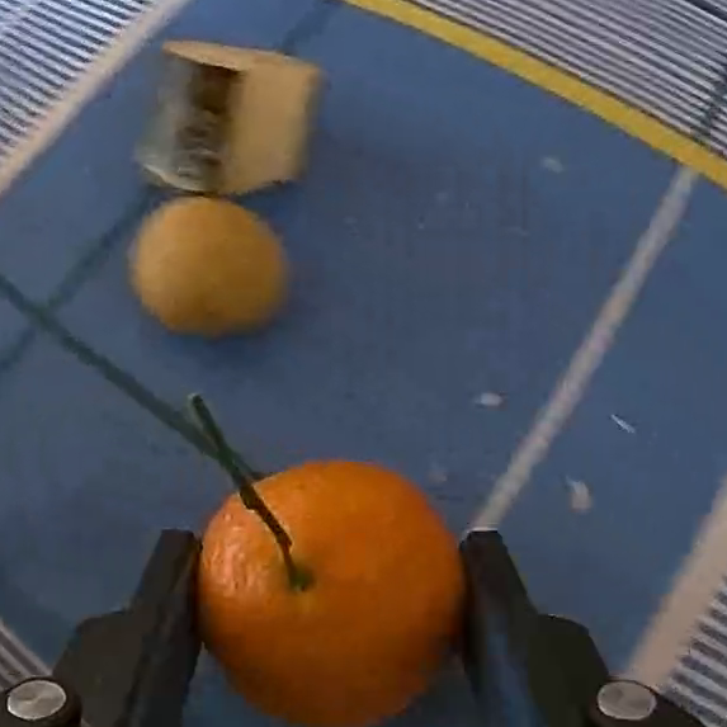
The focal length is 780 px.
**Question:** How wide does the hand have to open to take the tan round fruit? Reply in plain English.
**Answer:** The tan round fruit: about 1.2 inches.

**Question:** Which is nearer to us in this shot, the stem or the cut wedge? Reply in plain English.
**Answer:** Should be the stem.

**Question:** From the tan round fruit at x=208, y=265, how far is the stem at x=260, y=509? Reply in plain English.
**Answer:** 2.0 inches or so.

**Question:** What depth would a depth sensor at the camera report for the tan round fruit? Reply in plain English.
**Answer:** I'd estimate 5.4 inches.

